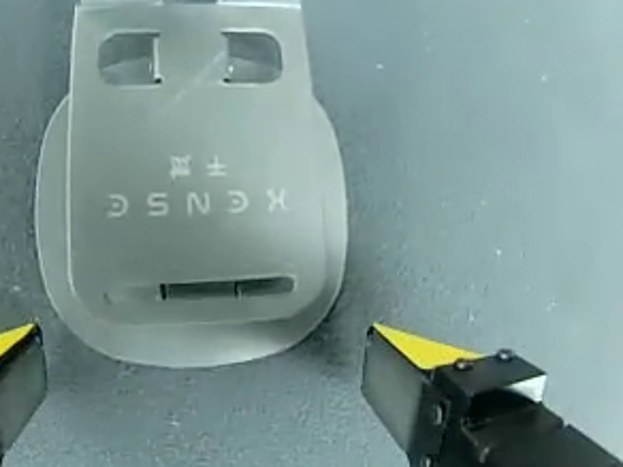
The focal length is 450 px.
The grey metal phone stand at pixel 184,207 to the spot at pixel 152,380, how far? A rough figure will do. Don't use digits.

Five centimetres

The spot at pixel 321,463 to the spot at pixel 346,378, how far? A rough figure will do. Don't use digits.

Three centimetres

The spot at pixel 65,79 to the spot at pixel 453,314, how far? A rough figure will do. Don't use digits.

Fourteen centimetres

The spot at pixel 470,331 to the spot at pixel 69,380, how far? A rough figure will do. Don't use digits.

Thirteen centimetres

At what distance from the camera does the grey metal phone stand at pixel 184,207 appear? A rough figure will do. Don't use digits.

Ten centimetres

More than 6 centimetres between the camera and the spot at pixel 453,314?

Yep

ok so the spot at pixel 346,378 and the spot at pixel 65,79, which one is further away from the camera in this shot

The spot at pixel 346,378

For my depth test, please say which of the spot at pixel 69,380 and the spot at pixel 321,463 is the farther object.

The spot at pixel 321,463

